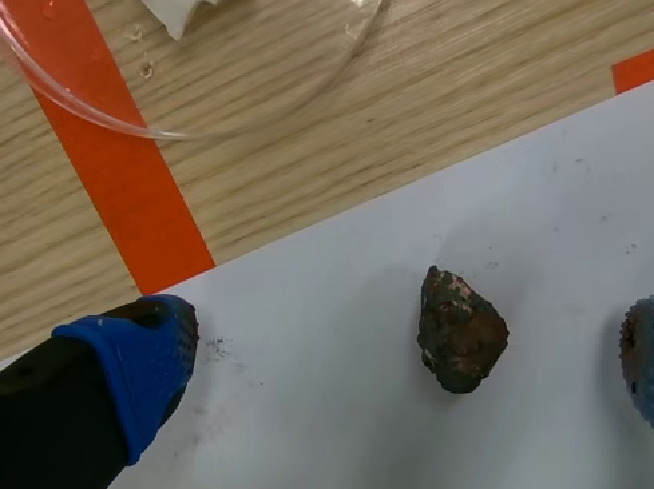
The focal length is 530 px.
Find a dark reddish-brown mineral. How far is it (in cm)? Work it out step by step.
Pixel: (460, 329)
Endpoints: (421, 304), (492, 368)
Span in pixels = sqrt((492 - 421)^2 + (368 - 304)^2) = 96 px
Real span: about 2.0 cm
Depth = focal length * real span / span in pixels = 530 * 2.0 / 96 = 11.0 cm
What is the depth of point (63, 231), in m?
0.123
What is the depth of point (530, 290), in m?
0.123
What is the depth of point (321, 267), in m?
0.123
